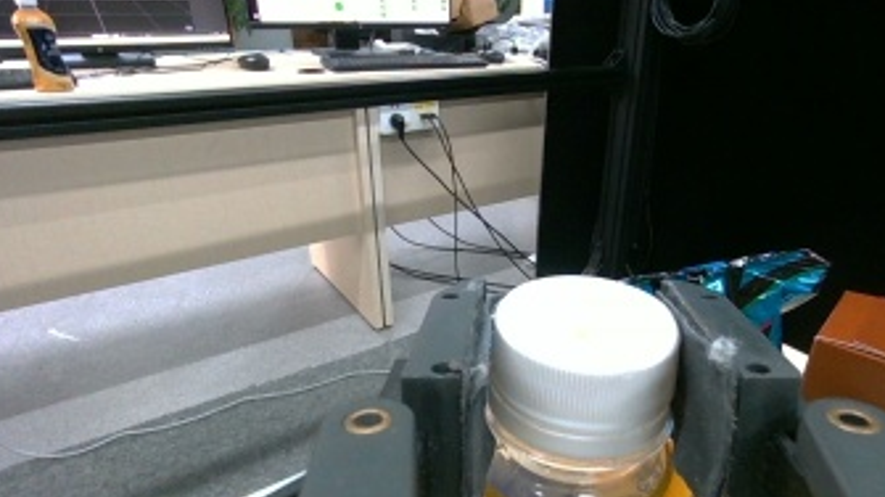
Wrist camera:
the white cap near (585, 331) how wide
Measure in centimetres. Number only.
2.6
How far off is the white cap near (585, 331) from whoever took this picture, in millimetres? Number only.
85
